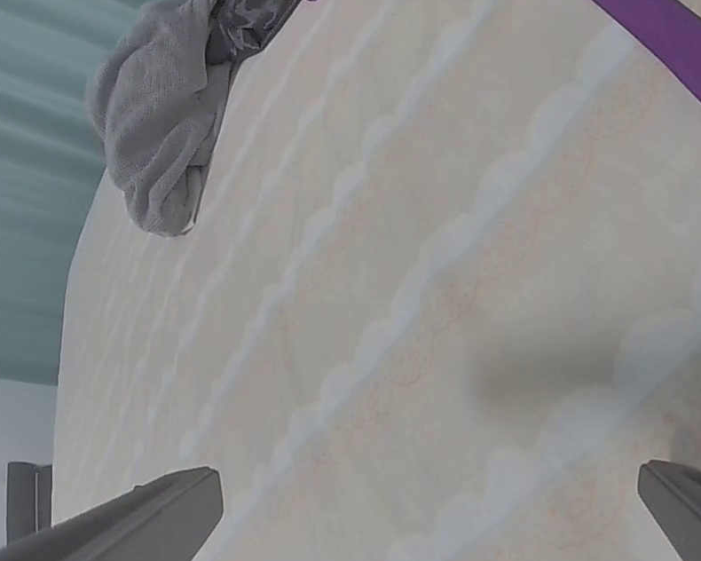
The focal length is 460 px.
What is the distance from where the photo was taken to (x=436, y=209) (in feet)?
0.563

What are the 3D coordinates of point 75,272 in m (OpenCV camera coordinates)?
(-0.868, -0.013, 1.361)

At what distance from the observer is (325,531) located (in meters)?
0.188

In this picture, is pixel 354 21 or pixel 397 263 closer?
pixel 397 263

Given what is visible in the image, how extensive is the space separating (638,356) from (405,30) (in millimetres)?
188

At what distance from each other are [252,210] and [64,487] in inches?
35.80

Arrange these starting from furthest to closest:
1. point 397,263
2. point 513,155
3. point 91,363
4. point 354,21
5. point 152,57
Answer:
point 91,363 → point 152,57 → point 354,21 → point 397,263 → point 513,155

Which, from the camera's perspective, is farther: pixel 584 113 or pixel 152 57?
pixel 152 57

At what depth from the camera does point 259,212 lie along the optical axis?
11.75 inches

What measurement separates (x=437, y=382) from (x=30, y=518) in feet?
9.037

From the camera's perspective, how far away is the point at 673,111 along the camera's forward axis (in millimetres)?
103

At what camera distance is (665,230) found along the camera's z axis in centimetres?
10.2

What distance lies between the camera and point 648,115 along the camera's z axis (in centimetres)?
10.9

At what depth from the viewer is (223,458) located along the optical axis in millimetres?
277

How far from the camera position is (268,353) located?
252 millimetres

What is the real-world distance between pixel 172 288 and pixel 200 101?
18.1 cm

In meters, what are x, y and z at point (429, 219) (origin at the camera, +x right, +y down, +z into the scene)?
(0.030, -0.023, 0.173)

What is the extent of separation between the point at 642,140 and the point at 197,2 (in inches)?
17.01

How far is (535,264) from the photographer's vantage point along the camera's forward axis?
0.435 ft

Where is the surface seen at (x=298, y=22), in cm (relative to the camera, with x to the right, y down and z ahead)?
(-4.6, -20.2, 33.4)

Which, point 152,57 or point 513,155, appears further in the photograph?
point 152,57

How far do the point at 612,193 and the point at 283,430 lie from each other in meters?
0.185

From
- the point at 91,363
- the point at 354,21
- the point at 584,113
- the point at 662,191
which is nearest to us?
the point at 662,191
